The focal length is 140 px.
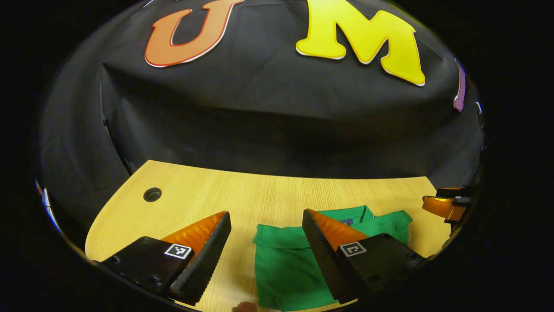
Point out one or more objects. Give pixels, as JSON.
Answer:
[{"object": "pale wood-grain tabletop", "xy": [268, 194]}, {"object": "green short-sleeved cotton polo shirt", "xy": [285, 264]}]

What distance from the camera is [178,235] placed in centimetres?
6.4

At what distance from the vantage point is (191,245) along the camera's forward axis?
0.059 metres

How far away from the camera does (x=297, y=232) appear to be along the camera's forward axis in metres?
0.205
